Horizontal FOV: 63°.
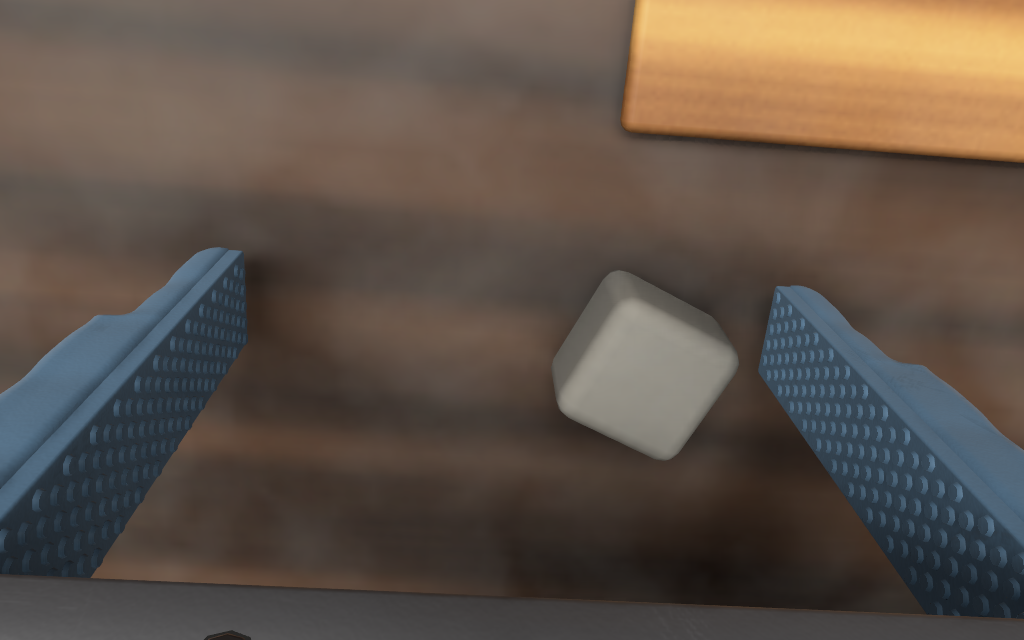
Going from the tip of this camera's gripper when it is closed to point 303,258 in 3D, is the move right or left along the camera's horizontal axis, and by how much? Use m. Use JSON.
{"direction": "left", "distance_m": 0.053}

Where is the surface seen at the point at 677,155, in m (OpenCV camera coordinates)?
(0.041, -0.040, 0.206)

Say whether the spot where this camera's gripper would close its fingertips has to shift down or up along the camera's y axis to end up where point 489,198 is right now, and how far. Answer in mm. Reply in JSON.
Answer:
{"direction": "up", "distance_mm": 29}

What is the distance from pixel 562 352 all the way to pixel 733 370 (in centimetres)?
4.3

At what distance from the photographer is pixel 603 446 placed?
238mm

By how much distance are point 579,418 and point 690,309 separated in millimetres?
40

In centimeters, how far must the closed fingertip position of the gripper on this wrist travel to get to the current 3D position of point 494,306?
1.3

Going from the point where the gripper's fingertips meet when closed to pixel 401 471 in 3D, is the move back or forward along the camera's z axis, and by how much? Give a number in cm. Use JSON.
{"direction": "forward", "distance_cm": 3.1}

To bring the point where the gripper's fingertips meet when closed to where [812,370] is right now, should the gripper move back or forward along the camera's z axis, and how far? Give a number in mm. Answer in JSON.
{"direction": "back", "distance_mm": 28}

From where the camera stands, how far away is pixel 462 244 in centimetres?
21.4

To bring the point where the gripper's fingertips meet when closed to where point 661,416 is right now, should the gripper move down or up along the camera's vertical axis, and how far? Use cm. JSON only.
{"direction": "down", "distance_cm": 2.5}

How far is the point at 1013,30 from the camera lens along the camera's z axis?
0.628 ft

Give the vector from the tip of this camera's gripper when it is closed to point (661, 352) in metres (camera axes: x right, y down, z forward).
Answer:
(0.035, 0.009, -0.013)

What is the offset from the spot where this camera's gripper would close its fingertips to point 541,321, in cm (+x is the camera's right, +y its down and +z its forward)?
(0.8, 0.2, 1.4)

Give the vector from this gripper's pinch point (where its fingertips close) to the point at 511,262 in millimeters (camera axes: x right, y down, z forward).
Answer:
(0, -13, 7)

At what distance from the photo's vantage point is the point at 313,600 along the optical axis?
7.5cm

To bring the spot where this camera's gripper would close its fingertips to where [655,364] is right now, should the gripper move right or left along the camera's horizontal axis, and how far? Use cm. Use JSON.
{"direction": "right", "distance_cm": 3.4}

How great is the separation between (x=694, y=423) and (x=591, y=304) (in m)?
0.039

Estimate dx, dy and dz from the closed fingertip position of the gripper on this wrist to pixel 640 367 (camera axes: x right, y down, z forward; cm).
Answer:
(3.1, 1.3, -1.1)

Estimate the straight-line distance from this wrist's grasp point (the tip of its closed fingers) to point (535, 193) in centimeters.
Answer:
3.0
